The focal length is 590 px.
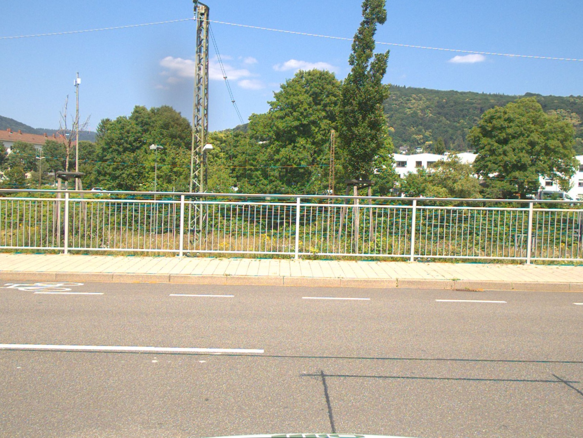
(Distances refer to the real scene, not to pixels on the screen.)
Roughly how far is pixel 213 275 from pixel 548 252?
723 centimetres

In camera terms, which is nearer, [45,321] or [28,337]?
[28,337]

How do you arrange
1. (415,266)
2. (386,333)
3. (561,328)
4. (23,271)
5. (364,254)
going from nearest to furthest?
(386,333) < (561,328) < (23,271) < (415,266) < (364,254)

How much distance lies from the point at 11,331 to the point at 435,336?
4.26m

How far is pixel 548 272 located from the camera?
10.7m

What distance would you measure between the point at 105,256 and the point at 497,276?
739 cm

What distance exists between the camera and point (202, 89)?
26.8m

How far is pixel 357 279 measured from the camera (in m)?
10.3

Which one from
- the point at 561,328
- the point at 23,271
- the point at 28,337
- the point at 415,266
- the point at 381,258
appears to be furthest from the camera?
the point at 381,258

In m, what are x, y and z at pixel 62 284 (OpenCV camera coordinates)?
(-3.53, 0.97, 9.05)

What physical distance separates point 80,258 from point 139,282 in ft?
7.72

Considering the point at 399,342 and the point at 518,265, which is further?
the point at 518,265

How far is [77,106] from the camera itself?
45.5 ft

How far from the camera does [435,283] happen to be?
10.2 meters

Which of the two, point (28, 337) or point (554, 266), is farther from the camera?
point (554, 266)

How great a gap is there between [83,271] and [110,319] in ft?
13.5

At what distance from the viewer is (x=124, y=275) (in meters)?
10.3

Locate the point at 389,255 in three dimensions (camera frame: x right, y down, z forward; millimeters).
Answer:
(2183, 768, 13100)

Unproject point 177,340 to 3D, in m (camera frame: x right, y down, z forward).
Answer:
(-1.11, 1.12, 5.71)

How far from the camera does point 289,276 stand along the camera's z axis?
10.3 meters

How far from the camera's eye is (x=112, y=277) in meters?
10.0

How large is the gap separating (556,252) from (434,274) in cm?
411

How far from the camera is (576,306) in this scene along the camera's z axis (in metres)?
8.03
